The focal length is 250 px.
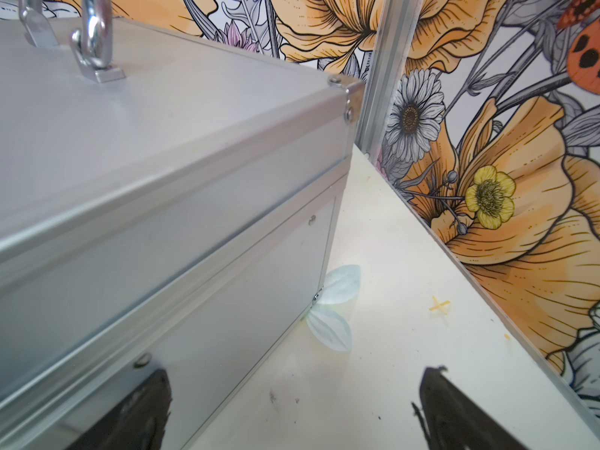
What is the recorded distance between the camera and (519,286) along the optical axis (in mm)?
277

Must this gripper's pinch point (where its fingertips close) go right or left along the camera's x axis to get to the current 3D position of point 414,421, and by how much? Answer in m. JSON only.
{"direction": "right", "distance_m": 0.079}

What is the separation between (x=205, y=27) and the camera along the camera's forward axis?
33.6cm

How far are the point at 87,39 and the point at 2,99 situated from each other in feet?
0.116

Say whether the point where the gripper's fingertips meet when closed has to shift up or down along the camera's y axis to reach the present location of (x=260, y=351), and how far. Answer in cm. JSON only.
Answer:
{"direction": "down", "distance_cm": 2.6}

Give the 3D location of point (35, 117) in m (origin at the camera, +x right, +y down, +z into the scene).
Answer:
(-0.085, -0.032, 0.080)

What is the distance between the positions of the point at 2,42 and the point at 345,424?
286 mm

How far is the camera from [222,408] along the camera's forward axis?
158 mm

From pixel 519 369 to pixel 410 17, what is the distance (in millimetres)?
414

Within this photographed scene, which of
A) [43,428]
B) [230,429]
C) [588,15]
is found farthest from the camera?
[588,15]

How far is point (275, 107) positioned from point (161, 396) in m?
0.106

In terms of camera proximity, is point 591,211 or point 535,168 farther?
point 535,168

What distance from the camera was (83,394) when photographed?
6.5 cm

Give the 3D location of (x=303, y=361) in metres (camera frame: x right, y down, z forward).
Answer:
(0.003, 0.097, 0.187)

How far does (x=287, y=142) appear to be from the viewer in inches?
3.85

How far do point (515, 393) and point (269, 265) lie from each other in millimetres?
209

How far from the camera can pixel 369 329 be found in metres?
0.212

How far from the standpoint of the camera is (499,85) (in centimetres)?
27.5

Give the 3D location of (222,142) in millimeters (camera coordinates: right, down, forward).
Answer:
(-24, -23, 77)

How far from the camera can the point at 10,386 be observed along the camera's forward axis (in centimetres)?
5.3

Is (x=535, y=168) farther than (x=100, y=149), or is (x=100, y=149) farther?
(x=535, y=168)

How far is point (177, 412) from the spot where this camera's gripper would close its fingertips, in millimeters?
64

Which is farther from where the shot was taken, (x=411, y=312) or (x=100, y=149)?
(x=411, y=312)

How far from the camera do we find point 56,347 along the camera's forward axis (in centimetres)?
5.8

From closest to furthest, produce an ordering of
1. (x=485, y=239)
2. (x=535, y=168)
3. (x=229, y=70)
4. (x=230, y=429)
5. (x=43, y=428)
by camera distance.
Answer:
(x=43, y=428) → (x=229, y=70) → (x=230, y=429) → (x=535, y=168) → (x=485, y=239)

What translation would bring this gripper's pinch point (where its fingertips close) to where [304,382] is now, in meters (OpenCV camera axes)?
(0.005, 0.051, 0.084)

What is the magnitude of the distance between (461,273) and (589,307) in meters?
0.096
